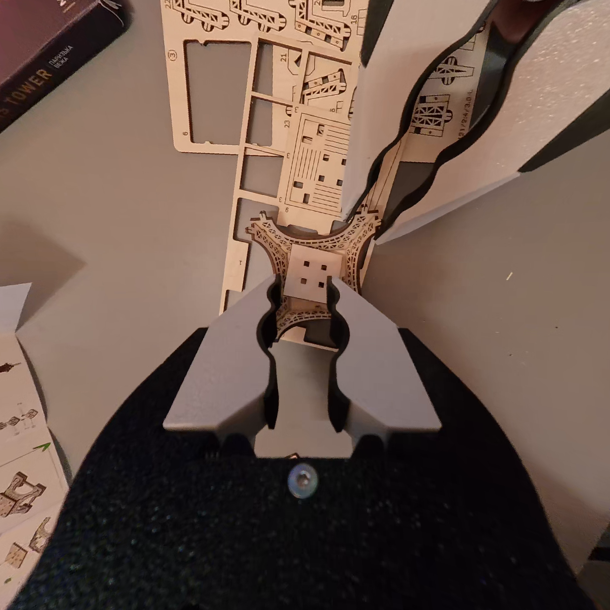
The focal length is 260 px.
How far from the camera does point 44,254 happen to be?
0.175 m

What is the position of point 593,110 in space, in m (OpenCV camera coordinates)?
(0.084, -0.057, 0.074)

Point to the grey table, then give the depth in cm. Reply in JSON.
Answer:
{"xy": [99, 204], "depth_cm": 16.4}

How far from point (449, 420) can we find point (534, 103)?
9.7cm

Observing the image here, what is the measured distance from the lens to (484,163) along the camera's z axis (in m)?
0.093

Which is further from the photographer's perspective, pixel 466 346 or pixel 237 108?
pixel 466 346

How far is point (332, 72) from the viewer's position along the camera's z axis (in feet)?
0.446

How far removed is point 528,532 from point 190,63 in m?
0.222

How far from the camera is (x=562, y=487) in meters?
0.216

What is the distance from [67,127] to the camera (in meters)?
0.151

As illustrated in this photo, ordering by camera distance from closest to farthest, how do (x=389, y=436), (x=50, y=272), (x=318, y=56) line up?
(x=389, y=436) → (x=318, y=56) → (x=50, y=272)

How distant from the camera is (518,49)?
0.075m

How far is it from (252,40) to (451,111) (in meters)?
0.110

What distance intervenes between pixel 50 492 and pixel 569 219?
1.474 feet

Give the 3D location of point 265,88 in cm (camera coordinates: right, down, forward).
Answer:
(-2.2, -11.9, 14.1)

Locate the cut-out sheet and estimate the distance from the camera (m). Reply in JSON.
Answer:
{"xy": [264, 138], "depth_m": 0.148}

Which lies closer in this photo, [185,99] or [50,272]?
[185,99]

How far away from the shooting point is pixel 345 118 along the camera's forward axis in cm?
13.9

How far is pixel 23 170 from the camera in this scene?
159mm
